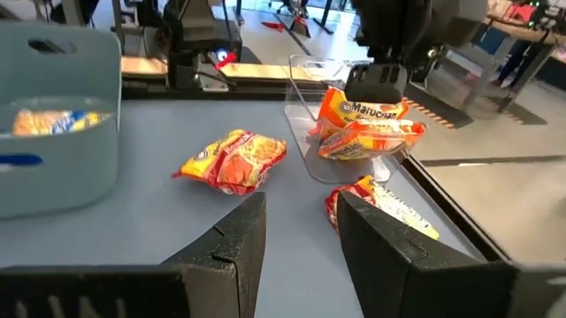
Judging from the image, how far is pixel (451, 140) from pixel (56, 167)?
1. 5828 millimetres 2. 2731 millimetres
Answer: 2.
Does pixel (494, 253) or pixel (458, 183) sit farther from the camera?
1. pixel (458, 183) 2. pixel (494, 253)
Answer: 1.
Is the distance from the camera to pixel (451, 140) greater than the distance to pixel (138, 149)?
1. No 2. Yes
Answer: 2.
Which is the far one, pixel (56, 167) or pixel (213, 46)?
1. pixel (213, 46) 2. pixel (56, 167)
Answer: 1.
